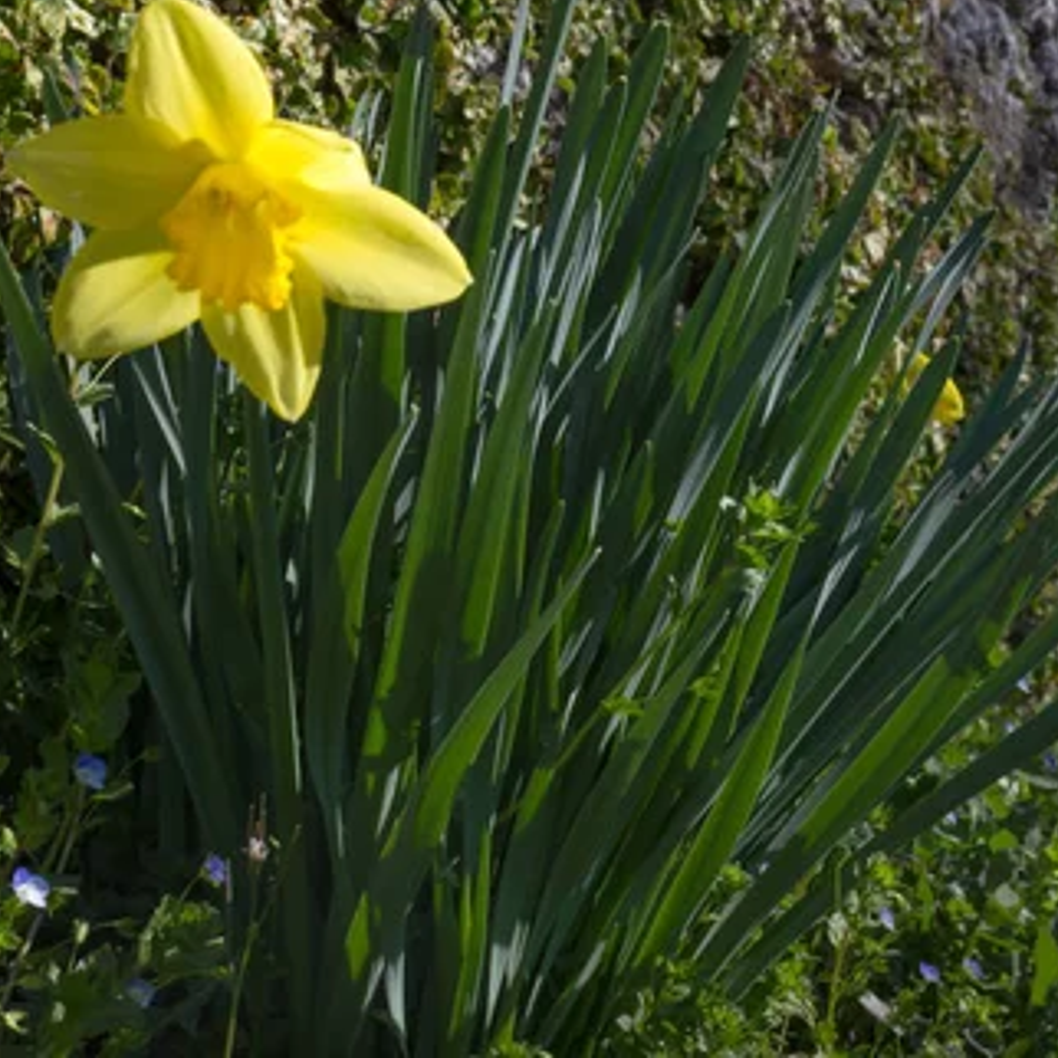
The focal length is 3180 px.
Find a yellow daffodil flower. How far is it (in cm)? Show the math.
Location: (225, 215)
Endpoints: (64, 123), (441, 303)
Apparent size = sqrt((441 - 64)**2 + (303 - 123)**2) = 418 px
True size ~ 8.8 cm
Distance = focal length * true size / apparent size = 3180 * 8.8 / 418 = 66.9 cm
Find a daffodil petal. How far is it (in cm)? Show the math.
Location: (110, 169)
Endpoints: (8, 165), (202, 169)
Apparent size = sqrt((202 - 8)**2 + (169 - 165)**2) = 194 px
True size ~ 4.1 cm
Distance = focal length * true size / apparent size = 3180 * 4.1 / 194 = 67.2 cm
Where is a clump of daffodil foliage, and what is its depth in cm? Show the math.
Location: (553, 530)
Endpoints: (1, 294), (1056, 737)
Apparent size = sqrt((1056 - 1)**2 + (737 - 294)**2) = 1144 px
True size ~ 28.8 cm
Distance = focal length * true size / apparent size = 3180 * 28.8 / 1144 = 80.1 cm
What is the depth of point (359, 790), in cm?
74.9
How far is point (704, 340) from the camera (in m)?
0.843
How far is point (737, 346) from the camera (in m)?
0.847
